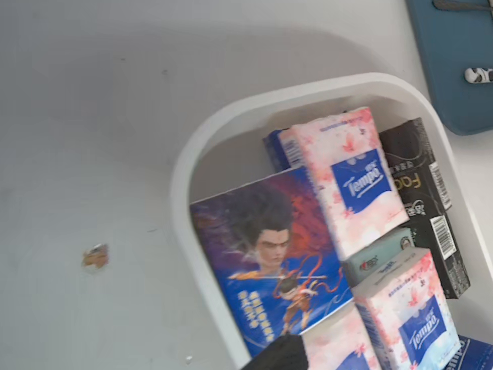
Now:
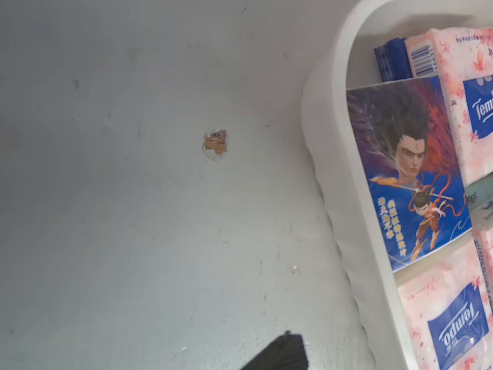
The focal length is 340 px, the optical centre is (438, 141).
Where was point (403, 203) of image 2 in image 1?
[267, 292]
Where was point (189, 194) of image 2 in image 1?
[69, 311]
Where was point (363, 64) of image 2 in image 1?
[253, 154]
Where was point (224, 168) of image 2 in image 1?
[105, 281]
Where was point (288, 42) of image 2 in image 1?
[170, 151]
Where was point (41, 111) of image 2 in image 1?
out of view
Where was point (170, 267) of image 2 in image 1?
out of view
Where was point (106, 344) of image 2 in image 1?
out of view
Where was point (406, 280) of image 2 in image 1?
hidden
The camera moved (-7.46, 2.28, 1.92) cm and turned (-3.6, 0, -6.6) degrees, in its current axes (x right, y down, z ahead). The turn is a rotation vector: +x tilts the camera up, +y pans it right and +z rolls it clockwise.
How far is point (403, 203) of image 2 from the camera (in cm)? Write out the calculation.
Same point in image 1: (267, 292)
Lens distortion: small, but non-square pixels can throw off triangulation
Estimated depth: about 14.9 cm
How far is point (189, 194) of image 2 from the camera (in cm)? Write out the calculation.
Same point in image 1: (69, 311)
Lens distortion: small, but non-square pixels can throw off triangulation
Estimated depth: about 14.1 cm
